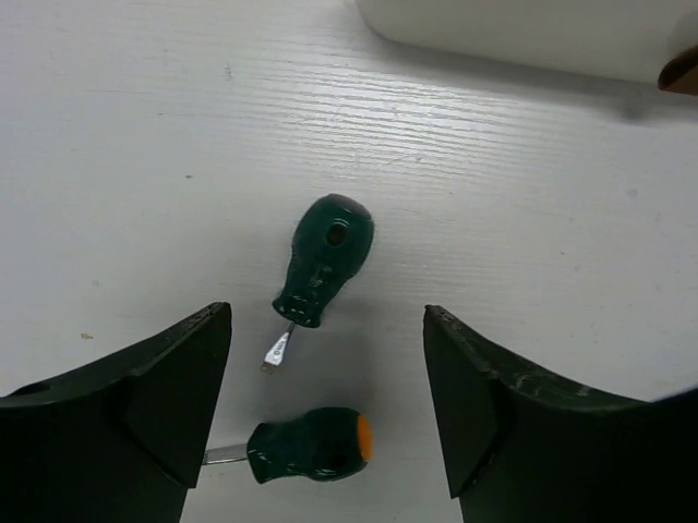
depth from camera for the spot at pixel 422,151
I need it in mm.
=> 203
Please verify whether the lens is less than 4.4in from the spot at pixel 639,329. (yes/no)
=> No
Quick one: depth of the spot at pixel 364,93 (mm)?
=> 199
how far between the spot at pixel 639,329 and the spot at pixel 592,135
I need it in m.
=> 0.10
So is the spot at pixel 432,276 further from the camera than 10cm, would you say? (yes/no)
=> Yes
